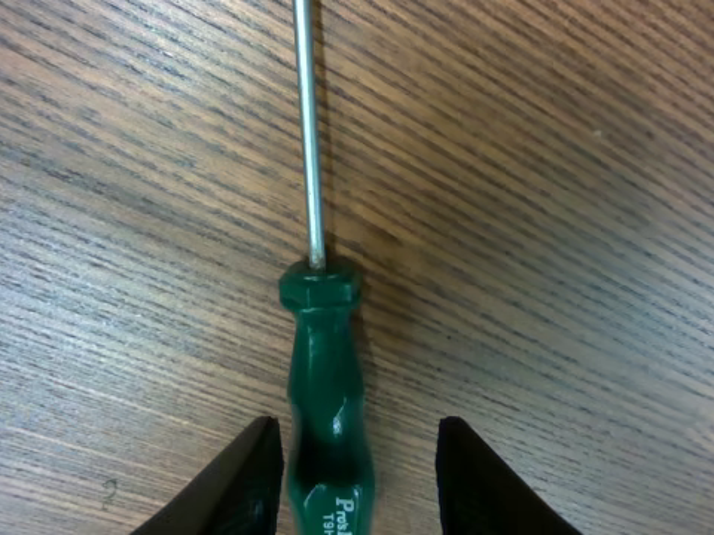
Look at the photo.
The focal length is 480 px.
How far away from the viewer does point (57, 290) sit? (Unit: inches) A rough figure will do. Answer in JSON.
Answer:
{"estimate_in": 4}
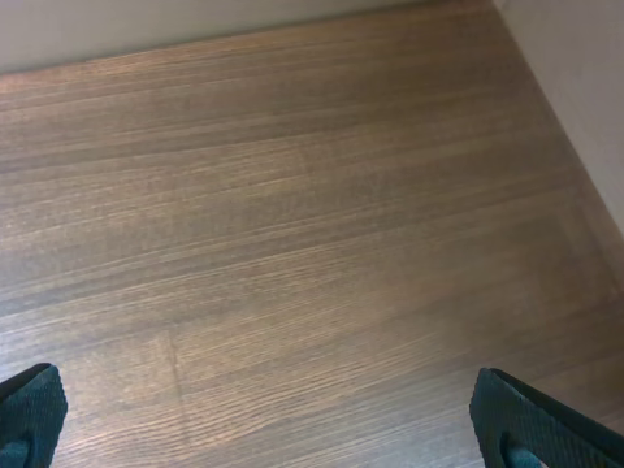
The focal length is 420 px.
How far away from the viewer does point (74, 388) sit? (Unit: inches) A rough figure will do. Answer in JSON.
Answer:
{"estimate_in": 13}
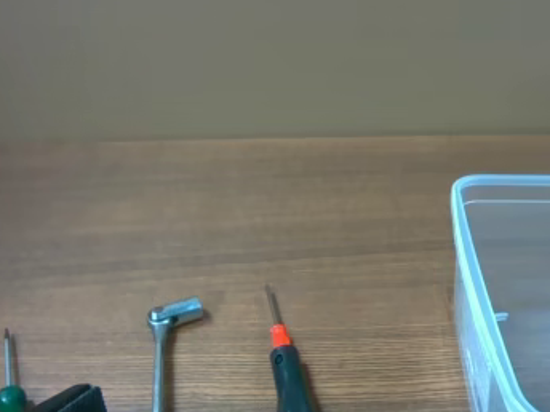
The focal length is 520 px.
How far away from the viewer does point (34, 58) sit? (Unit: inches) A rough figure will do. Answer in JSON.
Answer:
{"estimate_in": 24}
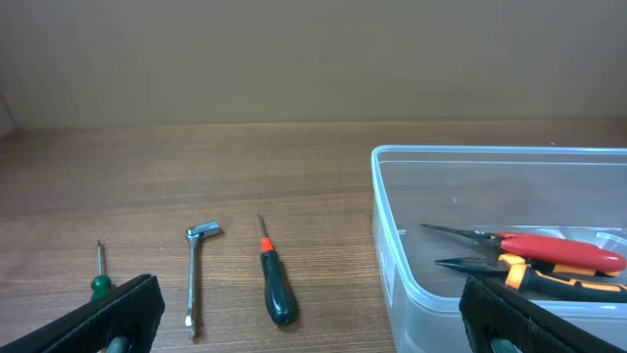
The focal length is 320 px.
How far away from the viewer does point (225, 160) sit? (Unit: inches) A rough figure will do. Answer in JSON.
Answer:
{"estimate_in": 20}
